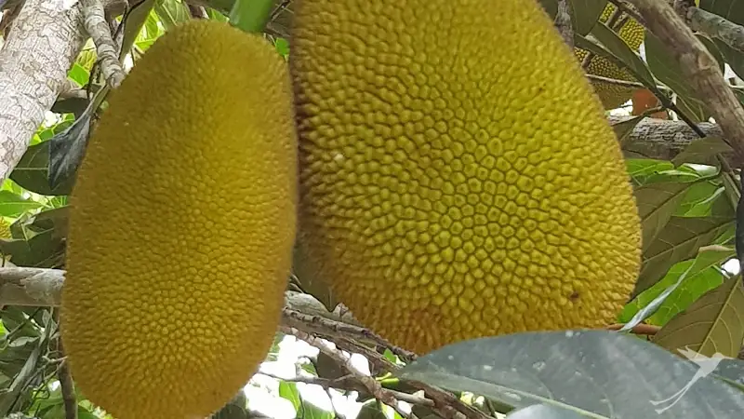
How much further away from here is the green leaf located at (684, 290) than point (497, 354), in meters? Tell me briefly.
Answer: 0.60 metres behind.
How much further away from here is point (672, 254) than point (261, 327), in meters? Tell me briefly.
Answer: 0.31 metres behind.
How much further away from here is the small branch located at (344, 331) than point (129, 288), in meters? Tell me briefly.
Answer: 0.36 metres behind.
How long would a straight line from the dry stick located at (352, 385) to the small branch located at (344, 331) be, in meters? Tell me briefly.
Answer: Somewhere around 0.16 metres.
Now find how far point (497, 354) is from the green leaf located at (684, 290). Measure in meters. Tell me briefly.
Answer: About 0.64 metres.
What depth would a depth sensor at the camera report for the dry stick located at (352, 385), in meters? Tell me briefly.
Answer: Approximately 1.44 metres.
